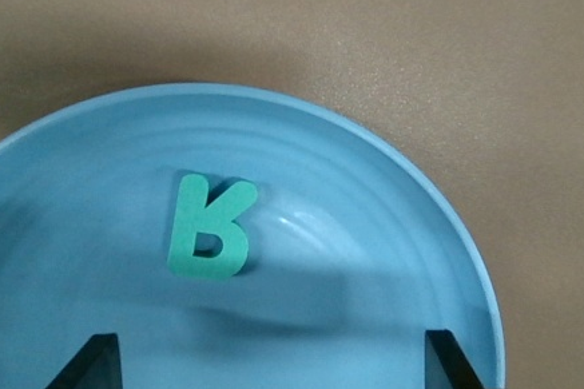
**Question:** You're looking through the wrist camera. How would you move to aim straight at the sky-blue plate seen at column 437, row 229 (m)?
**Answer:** 0.053 to the right; 0.033 up

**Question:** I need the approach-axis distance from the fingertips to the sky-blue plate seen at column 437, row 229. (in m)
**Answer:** 0.008

